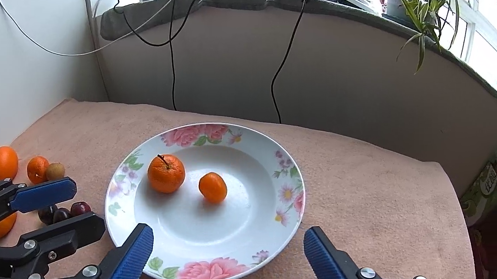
> Is the strip of image to the left of the large orange seen at (165,172) narrower than the strip to its right?
Yes
> If the large orange seen at (165,172) were knocked straight sideways toward the farther of the photo's left and right edges, which edge would it head for, right or left?
Right
